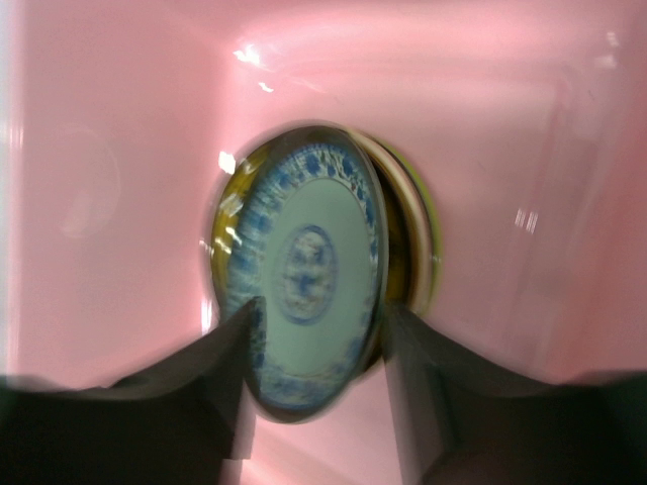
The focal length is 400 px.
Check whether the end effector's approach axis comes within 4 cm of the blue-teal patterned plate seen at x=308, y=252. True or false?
True
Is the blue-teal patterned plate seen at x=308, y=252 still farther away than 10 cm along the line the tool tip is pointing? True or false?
False
